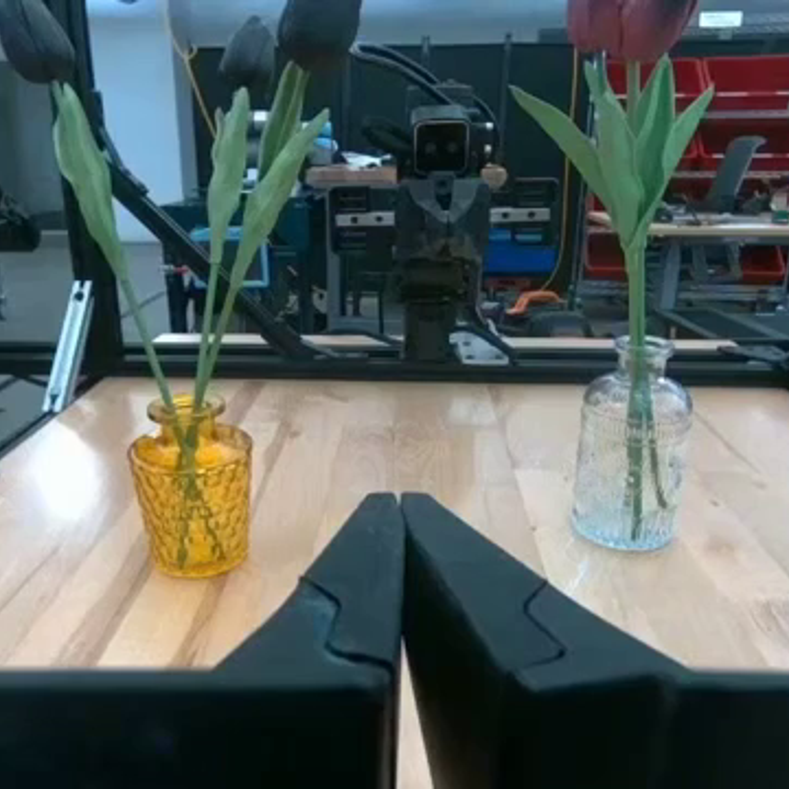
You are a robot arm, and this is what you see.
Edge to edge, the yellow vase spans 6.4 cm.
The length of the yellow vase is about 10.5 cm.
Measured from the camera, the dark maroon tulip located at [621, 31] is 36.5 cm away.
